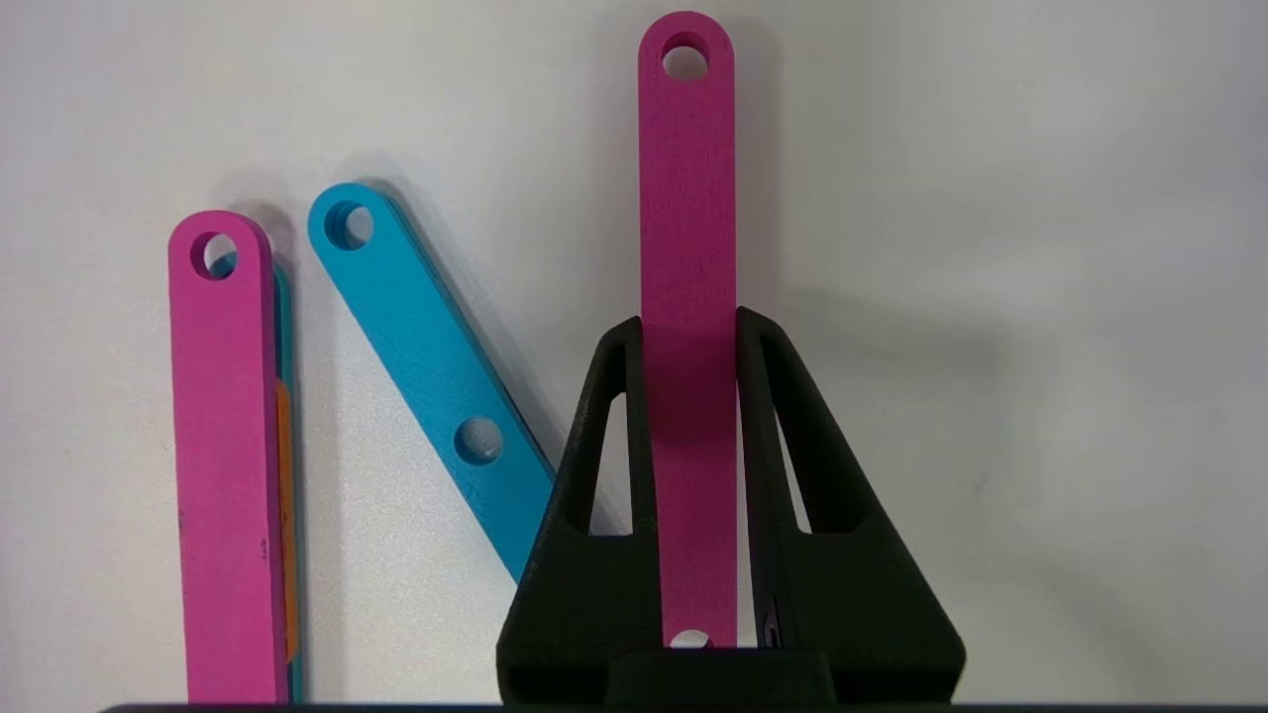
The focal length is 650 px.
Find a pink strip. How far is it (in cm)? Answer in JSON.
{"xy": [686, 209], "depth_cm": 12.0}
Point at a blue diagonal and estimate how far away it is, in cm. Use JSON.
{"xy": [425, 365], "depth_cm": 13.0}
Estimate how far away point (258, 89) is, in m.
0.135
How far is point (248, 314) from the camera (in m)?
0.127
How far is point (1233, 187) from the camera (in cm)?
12.4
